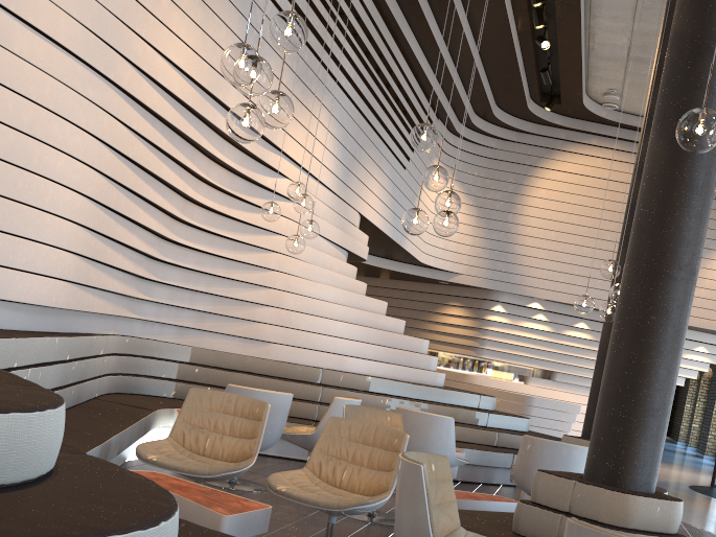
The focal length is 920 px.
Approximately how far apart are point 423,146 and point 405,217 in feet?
1.49

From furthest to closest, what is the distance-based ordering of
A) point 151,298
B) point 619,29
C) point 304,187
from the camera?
point 619,29, point 151,298, point 304,187

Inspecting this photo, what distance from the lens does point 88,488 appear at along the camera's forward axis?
2.10 m

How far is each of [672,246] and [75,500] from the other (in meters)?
3.63

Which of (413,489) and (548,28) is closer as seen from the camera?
(413,489)

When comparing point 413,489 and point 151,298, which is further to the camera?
point 151,298

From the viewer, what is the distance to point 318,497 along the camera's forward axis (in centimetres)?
469

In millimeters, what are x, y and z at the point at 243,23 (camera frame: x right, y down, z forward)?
(-913, -1922, 7610)

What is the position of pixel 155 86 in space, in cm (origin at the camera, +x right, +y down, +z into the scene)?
(-138, -123, 647)

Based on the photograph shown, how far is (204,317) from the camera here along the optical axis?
8989 mm

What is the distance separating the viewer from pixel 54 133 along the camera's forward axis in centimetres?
532

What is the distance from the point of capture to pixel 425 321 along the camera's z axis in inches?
726

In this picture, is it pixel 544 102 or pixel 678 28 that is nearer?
pixel 678 28

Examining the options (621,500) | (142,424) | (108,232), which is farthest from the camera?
(142,424)

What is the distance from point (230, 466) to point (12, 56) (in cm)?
241

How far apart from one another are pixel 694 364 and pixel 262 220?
1214 cm

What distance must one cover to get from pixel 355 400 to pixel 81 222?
2828 mm

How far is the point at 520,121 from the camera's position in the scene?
55.8 ft

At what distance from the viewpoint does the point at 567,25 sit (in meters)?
12.9

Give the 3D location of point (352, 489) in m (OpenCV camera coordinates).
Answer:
(-0.03, 1.25, 5.13)

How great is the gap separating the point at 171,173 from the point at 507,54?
7.93 metres

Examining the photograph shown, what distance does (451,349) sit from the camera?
1806 centimetres

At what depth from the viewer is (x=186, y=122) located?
23.2 feet
